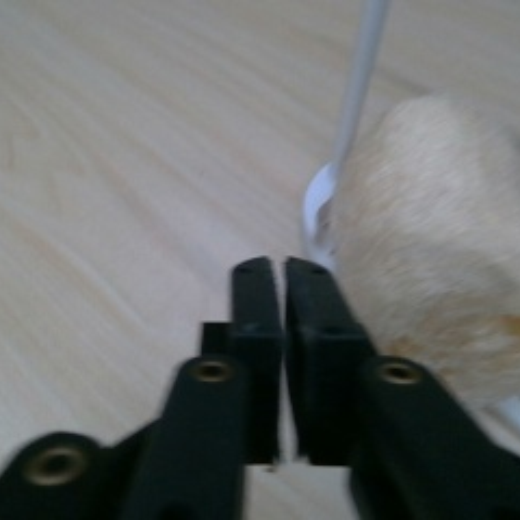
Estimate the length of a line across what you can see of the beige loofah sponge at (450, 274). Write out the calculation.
Real span ~ 8.8 cm
Endpoints: (385, 117), (501, 397)
Span in the image = sqrt((501 - 385)**2 + (397 - 117)**2) = 303 px
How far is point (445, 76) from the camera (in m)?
0.25
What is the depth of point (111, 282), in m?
0.19
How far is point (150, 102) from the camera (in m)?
0.25
